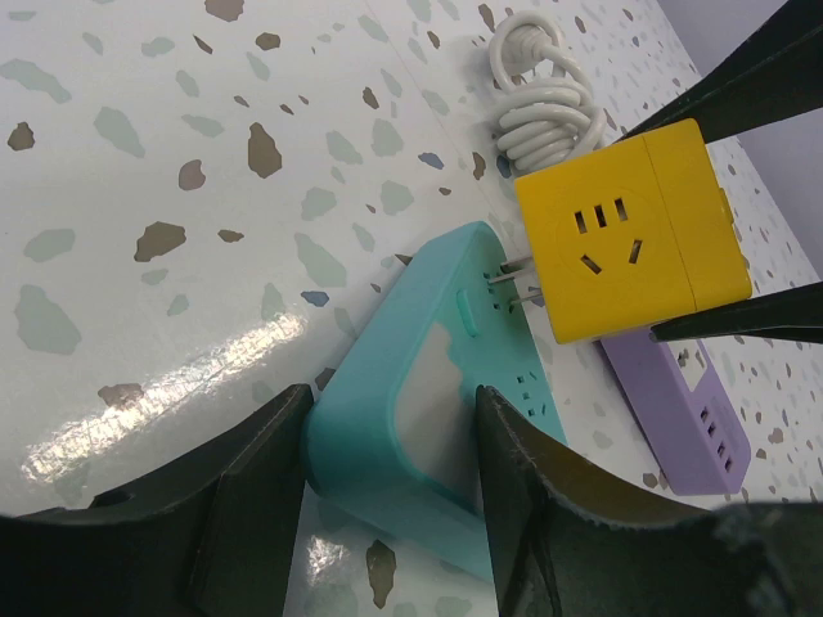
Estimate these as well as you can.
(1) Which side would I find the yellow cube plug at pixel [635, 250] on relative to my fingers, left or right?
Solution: Right.
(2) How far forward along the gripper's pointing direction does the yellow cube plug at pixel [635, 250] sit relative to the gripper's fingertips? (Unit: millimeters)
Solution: 36 millimeters.
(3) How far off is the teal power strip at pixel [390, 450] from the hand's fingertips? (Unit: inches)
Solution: 1.4 inches.
